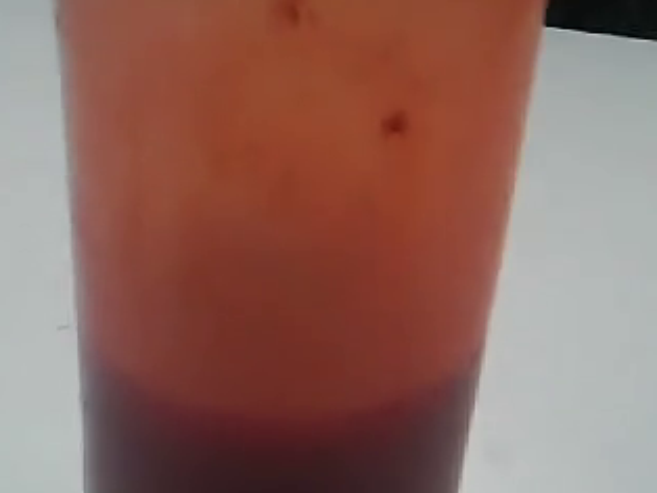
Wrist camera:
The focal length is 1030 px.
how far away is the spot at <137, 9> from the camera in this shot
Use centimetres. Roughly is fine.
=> I'd estimate 12 cm.
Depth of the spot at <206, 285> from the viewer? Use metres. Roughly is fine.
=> Somewhere near 0.13 m.
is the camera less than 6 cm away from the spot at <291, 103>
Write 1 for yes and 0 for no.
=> 0
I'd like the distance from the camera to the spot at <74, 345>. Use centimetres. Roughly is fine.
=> It's 28 cm away.
